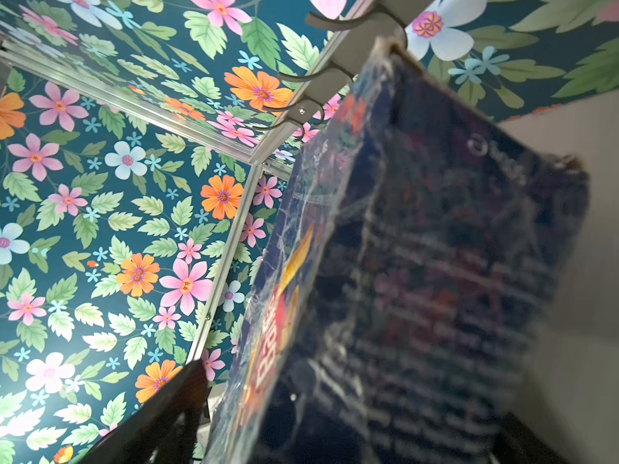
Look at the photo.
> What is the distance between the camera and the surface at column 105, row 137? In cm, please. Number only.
63.7
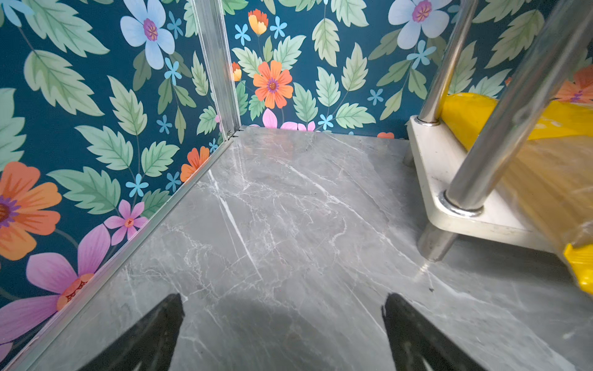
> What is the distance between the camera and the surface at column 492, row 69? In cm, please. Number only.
33.2
